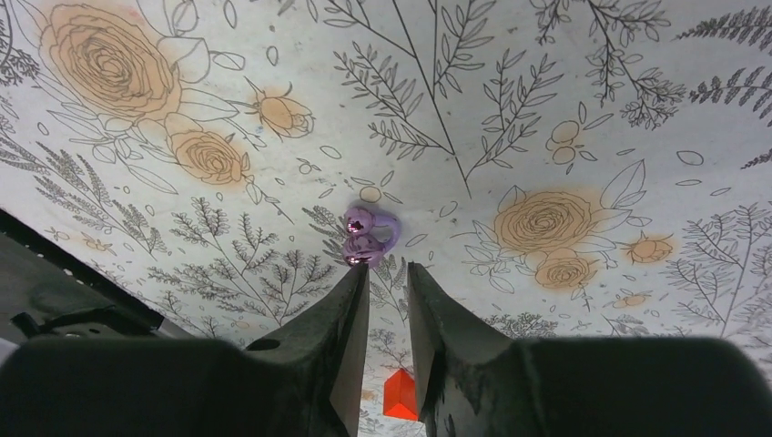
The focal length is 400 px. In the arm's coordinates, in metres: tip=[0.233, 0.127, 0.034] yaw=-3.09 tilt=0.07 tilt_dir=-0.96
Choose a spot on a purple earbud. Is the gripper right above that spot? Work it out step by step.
Purple earbud: at (365, 250)
Going straight down, the gripper lands at: (390, 211)
Offset right in the image: about -0.012 m
Offset up in the image: about -0.018 m
Image right, in the arm's axes = (cos(yaw), sin(yaw)) = (cos(-3.09), sin(-3.09)) = (-0.999, -0.052)
Image up, in the arm's axes = (-sin(yaw), cos(yaw)) = (0.052, -0.999)
Move = offset right * image right + offset up * image up = -0.012 * (-0.999, -0.052) + (-0.018) * (0.052, -0.999) = (0.011, 0.019) m
New position = tip + move = (0.233, 0.127) + (0.011, 0.019) = (0.244, 0.146) m
Distance to move = sqrt(0.011^2 + 0.019^2) = 0.022 m
Lined up (within 0.02 m)? 0.022 >= 0.02, so no
